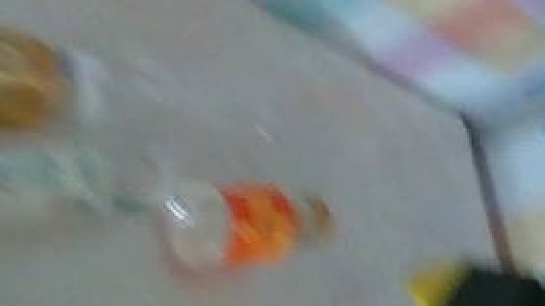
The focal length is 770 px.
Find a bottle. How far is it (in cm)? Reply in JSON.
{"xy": [234, 226], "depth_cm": 51.8}
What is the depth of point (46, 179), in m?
0.429
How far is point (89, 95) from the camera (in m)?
0.497
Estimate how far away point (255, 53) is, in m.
0.737
